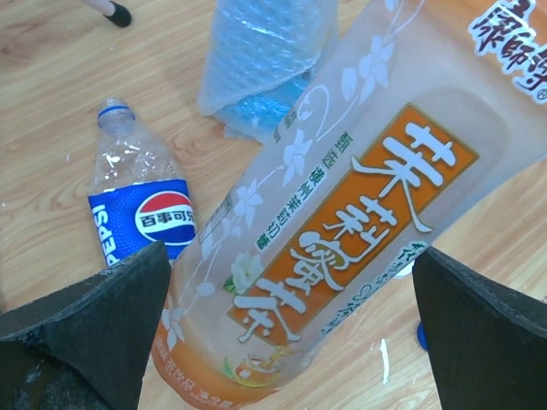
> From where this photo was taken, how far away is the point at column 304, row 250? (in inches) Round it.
4
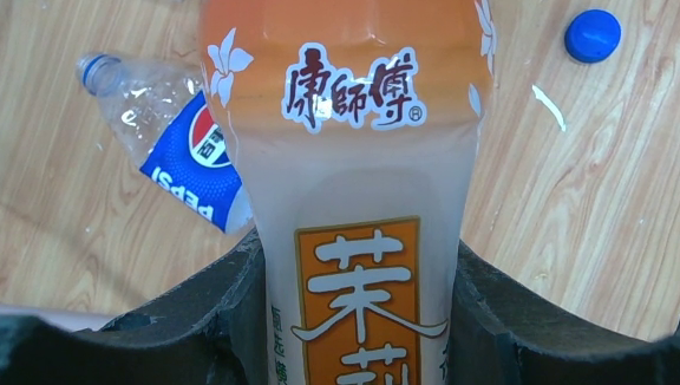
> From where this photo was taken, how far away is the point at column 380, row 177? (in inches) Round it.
3
